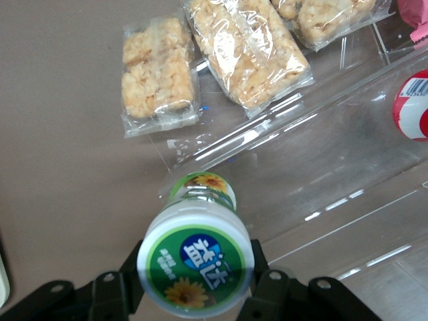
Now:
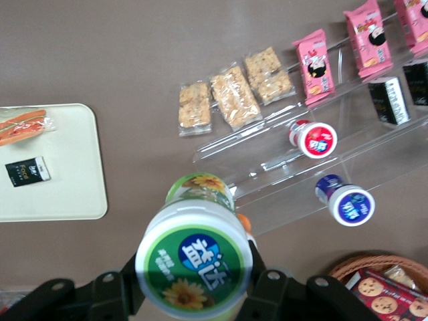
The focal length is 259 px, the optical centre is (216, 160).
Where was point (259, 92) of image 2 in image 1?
[302, 22]
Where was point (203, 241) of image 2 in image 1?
moved
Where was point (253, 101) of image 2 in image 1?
[289, 43]
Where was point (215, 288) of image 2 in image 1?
moved
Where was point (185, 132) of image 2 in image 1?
[139, 128]
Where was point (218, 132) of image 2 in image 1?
[214, 124]
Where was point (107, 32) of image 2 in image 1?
out of view
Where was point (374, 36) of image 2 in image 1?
out of view
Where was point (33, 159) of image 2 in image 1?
out of view
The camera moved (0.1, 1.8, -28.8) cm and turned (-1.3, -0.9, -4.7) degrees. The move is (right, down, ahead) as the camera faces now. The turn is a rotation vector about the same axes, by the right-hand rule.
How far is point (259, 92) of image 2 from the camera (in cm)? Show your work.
Match in image 1: (302, 22)
Lens distortion: small
Without the rotation = (302, 22) rotated by (1.3, 0.9, 4.7) degrees = (319, 21)
Disparity in y = 21 - 92 = -71 px
Pixels from centre = 21 - 160 = -139 px
Depth = (focal length × move down - pixels from centre × move ahead) / disparity = (259 × 1.8 - (-139) × (-28.8)) / (-71) = (466.2 - 4003.2) / (-71) = -3537 / (-71) = 49.8 cm
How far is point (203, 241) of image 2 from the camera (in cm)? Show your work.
Match in image 1: it moved, so can't triangulate
Depth by eye ≈ 11.5 cm
